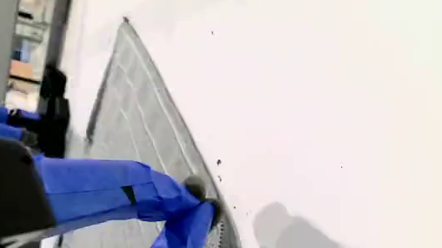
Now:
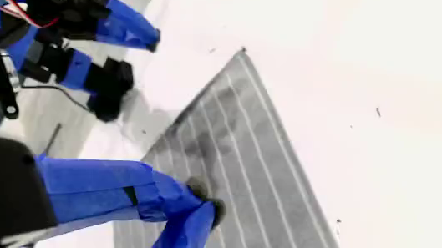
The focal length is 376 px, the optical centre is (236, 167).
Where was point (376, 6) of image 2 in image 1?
out of view
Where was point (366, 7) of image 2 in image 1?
out of view
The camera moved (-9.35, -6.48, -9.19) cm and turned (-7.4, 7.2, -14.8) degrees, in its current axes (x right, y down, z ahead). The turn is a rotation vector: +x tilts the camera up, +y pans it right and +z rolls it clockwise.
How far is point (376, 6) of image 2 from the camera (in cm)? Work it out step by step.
Same point in image 1: out of view, so can't triangulate
Depth: about 27.3 cm
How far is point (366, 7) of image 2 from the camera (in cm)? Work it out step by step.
Same point in image 1: out of view, so can't triangulate
Depth: about 27.8 cm
